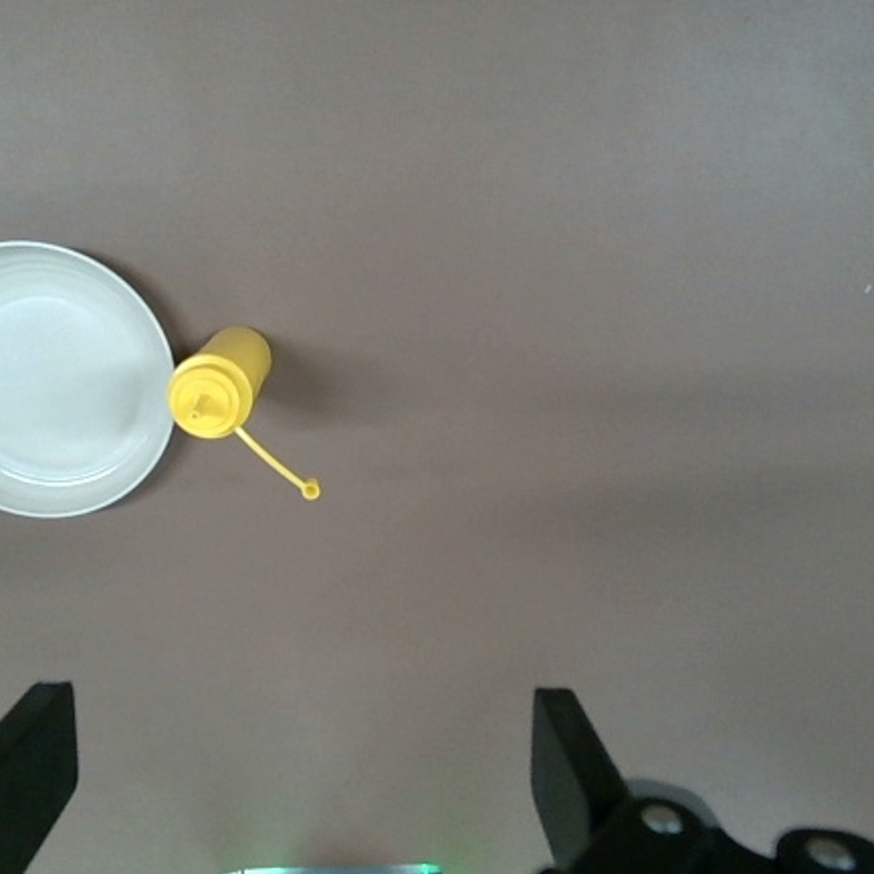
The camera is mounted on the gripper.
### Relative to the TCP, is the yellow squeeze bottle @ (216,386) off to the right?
No

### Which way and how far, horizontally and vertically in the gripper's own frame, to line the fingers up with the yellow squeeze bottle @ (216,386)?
Left by 6.5cm, then up by 4.8cm

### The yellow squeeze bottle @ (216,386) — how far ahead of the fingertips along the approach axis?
26.6cm

